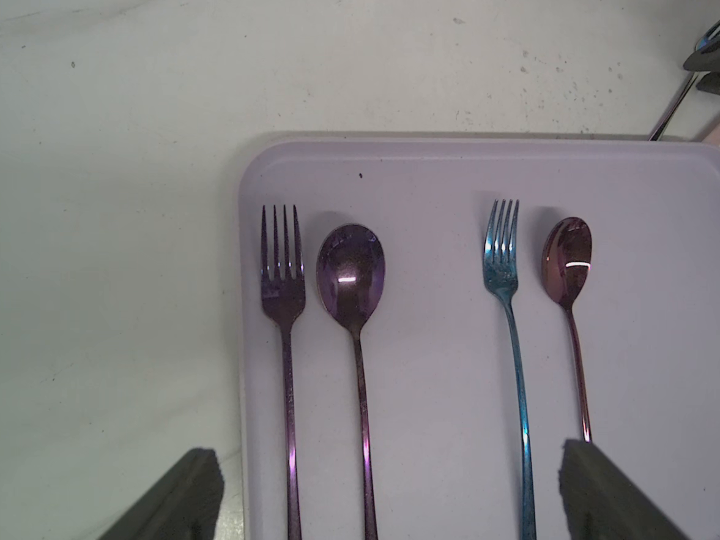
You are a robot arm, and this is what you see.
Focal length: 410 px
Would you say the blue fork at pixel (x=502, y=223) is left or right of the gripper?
right
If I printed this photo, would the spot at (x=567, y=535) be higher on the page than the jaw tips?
no
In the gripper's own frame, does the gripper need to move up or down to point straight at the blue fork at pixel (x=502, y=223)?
down
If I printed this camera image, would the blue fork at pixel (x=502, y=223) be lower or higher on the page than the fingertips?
higher
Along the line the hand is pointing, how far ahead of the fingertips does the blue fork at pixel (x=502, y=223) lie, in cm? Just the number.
18.5
